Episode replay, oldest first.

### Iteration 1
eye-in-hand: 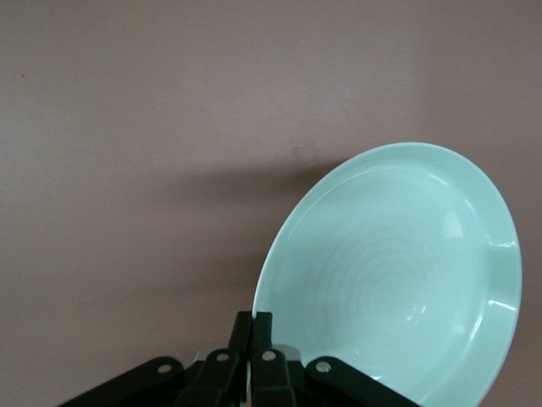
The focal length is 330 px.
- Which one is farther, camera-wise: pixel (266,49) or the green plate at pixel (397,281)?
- Pixel (266,49) is further.
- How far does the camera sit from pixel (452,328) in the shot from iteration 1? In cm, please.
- Around 19.6 cm.

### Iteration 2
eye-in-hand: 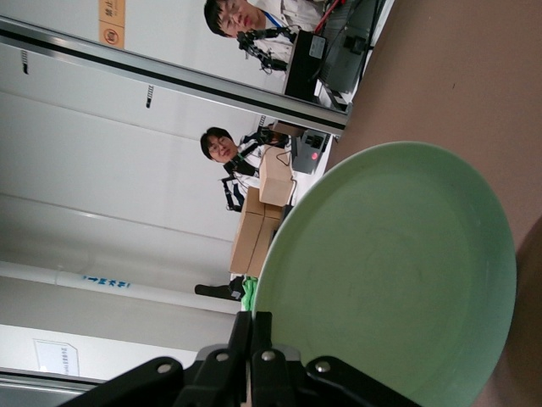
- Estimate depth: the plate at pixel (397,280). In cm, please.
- Around 18.4 cm.
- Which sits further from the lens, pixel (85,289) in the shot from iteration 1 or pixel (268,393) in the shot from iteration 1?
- Pixel (85,289) in the shot from iteration 1 is more distant.
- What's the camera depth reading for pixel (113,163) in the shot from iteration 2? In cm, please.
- Close to 265.5 cm.
